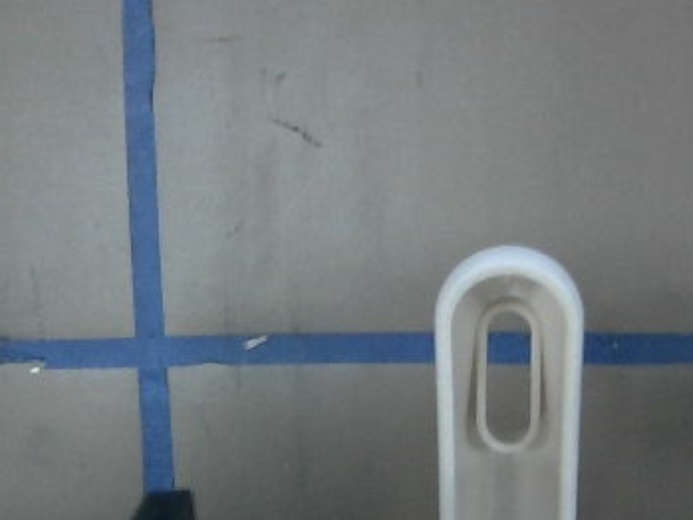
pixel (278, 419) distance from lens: 29.3 cm
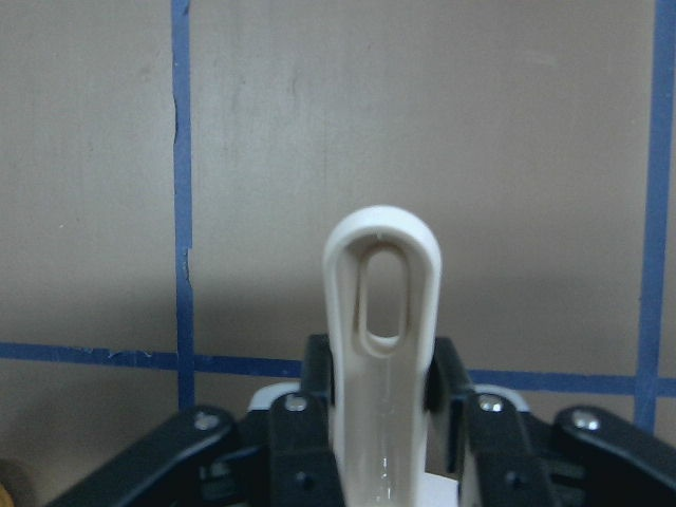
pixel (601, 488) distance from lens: 9.9 cm
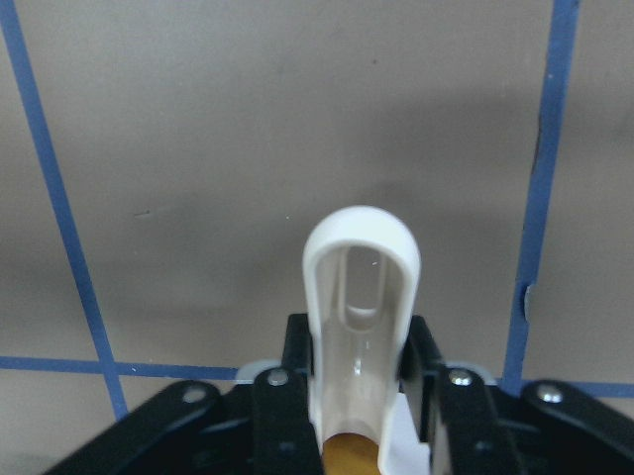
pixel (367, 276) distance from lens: 24.1 cm
